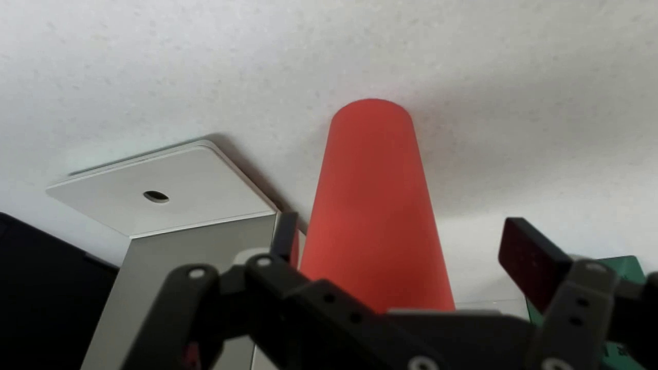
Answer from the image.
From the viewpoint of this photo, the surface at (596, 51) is 21 centimeters away.
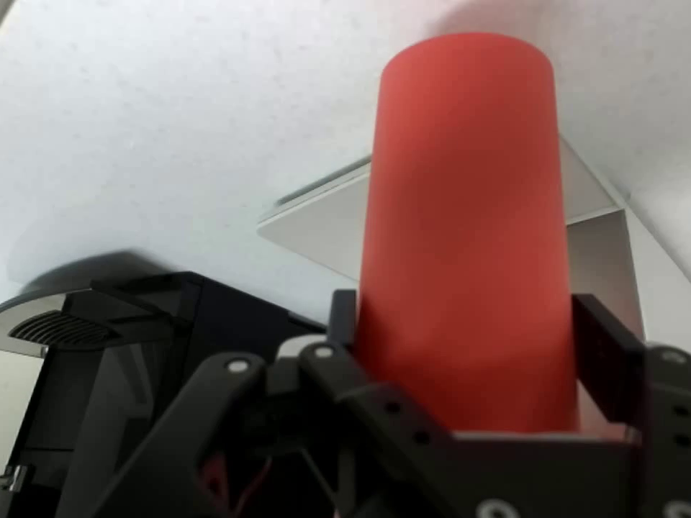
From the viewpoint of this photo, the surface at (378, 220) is 16 centimeters away.
